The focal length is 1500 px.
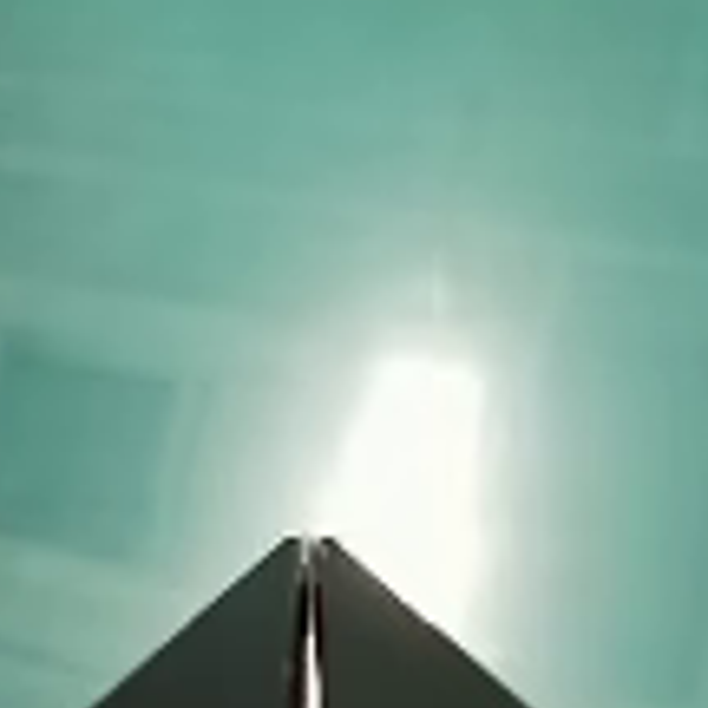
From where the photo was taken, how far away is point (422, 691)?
12.5cm

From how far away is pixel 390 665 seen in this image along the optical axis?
0.130 metres

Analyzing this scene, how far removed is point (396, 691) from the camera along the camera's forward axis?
12.5cm

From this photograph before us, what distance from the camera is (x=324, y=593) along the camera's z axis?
5.85 inches

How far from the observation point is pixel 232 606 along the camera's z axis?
0.476ft

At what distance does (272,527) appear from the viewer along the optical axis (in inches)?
16.31
